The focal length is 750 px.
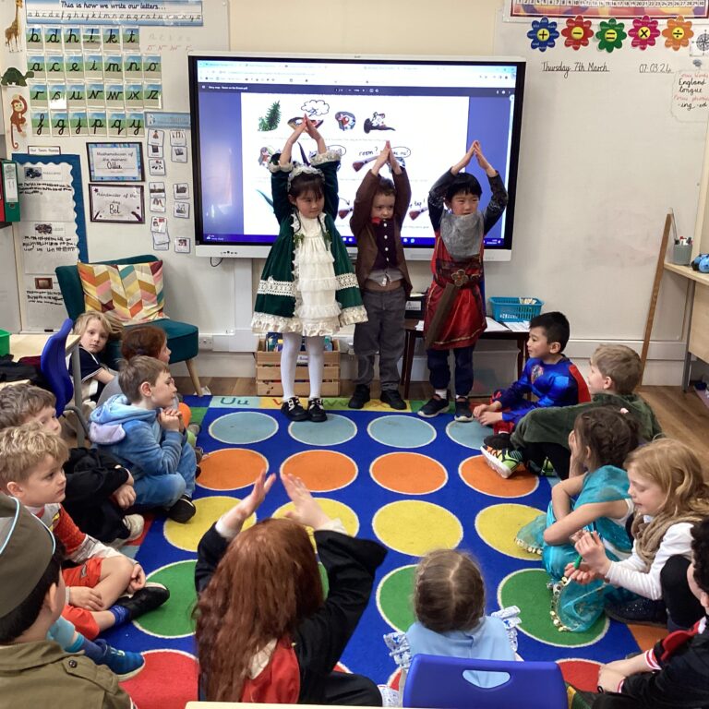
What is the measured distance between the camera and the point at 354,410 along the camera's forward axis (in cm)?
397

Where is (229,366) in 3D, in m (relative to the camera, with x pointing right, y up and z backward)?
(-0.75, -0.07, -4.47)

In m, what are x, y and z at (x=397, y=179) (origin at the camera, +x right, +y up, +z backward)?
(0.22, 0.88, -3.78)

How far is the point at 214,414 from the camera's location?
12.7 ft

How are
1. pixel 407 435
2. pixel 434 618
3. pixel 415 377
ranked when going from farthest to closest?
pixel 415 377 → pixel 407 435 → pixel 434 618

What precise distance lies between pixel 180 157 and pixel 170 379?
1.80 m

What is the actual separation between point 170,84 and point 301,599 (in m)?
3.43

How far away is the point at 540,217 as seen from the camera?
167 inches

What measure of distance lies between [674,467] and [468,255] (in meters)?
1.95

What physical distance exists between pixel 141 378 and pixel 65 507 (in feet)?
1.74

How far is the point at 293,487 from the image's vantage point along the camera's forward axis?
1.52 metres

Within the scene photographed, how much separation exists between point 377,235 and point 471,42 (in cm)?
118

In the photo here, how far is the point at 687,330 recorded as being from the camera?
4.43 meters

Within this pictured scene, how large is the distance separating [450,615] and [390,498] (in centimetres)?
145

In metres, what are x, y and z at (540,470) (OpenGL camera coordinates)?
(0.81, -0.51, -3.27)

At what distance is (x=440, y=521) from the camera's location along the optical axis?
9.29ft

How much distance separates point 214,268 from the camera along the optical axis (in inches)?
170

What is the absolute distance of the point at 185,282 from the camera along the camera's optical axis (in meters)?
4.33

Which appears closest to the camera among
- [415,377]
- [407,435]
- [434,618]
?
[434,618]

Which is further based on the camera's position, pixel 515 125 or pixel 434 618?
pixel 515 125

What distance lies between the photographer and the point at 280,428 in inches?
145

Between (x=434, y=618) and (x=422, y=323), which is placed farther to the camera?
(x=422, y=323)
